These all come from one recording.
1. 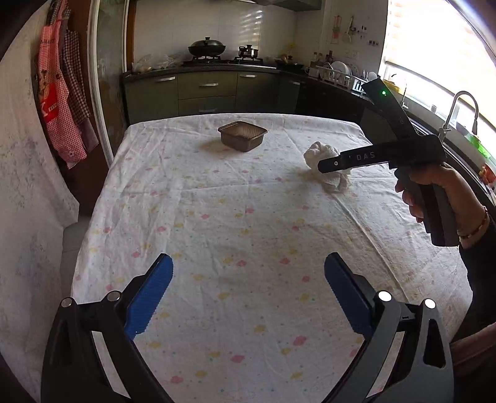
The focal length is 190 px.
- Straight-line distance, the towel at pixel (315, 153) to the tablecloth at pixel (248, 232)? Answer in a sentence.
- In the real scene, the towel at pixel (315, 153) and the tablecloth at pixel (248, 232) are separated by 0.164 metres, point to point.
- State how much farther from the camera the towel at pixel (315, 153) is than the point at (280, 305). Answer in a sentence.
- Along the optical axis, the towel at pixel (315, 153) is offset behind the point at (280, 305) by 0.127 metres.
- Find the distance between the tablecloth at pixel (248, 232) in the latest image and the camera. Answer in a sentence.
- The distance between the camera and the tablecloth at pixel (248, 232) in the latest image comes out to 0.191 metres.
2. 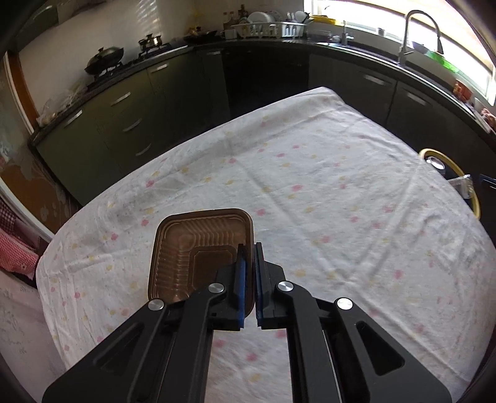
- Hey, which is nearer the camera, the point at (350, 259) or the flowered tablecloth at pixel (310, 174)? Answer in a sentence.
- Comparing the point at (350, 259) with the flowered tablecloth at pixel (310, 174), the nearer to the camera is the point at (350, 259).
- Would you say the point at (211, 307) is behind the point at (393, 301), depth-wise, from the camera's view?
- No
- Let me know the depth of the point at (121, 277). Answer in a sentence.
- In this image, the depth of the point at (121, 277) is roughly 0.151 metres.
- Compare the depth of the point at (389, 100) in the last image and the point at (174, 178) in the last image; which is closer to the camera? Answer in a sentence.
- In the comparison between the point at (389, 100) in the last image and the point at (174, 178) in the last image, the closer to the camera is the point at (174, 178) in the last image.
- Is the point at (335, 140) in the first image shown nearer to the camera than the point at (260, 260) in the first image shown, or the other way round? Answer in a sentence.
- When the point at (260, 260) in the first image shown and the point at (335, 140) in the first image shown are compared by distance to the camera, the closer is the point at (260, 260) in the first image shown.
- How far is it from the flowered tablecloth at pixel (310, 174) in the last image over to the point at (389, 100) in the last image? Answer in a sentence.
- The direct distance between the flowered tablecloth at pixel (310, 174) in the last image and the point at (389, 100) in the last image works out to 0.683 metres.
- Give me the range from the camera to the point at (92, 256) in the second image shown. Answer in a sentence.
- The range from the camera to the point at (92, 256) in the second image shown is 0.158 metres.
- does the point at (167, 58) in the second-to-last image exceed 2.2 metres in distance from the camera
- No
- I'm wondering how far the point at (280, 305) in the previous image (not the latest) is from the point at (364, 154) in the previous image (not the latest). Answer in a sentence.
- The Euclidean distance from the point at (364, 154) in the previous image (not the latest) to the point at (280, 305) in the previous image (not the latest) measures 0.172 metres.
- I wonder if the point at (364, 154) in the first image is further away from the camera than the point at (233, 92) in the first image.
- No
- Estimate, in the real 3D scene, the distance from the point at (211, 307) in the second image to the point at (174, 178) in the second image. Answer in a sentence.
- The straight-line distance between the point at (211, 307) in the second image and the point at (174, 178) in the second image is 0.166 metres.
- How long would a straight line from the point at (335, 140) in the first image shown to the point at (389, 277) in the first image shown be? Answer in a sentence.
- The Euclidean distance from the point at (335, 140) in the first image shown to the point at (389, 277) in the first image shown measures 0.342 metres.
